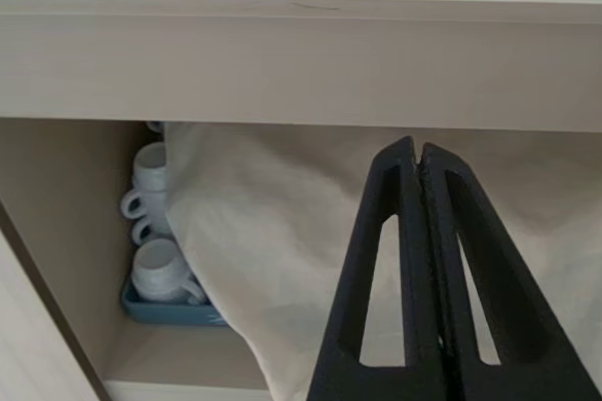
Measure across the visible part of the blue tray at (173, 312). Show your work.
Real span: about 12.3 cm
Endpoints: (121, 297), (214, 325)
Span in pixels = sqrt((214 - 121)^2 + (325 - 297)^2) = 97 px
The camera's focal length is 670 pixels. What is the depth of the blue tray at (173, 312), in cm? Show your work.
Distance = focal length * real span / span in pixels = 670 * 12.3 / 97 = 85.0 cm
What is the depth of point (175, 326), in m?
0.840
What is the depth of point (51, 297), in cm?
68.5
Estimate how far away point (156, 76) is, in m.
0.488
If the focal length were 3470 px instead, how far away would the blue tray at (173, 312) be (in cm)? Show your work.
Distance = focal length * real span / span in pixels = 3470 * 12.3 / 97 = 440.0 cm
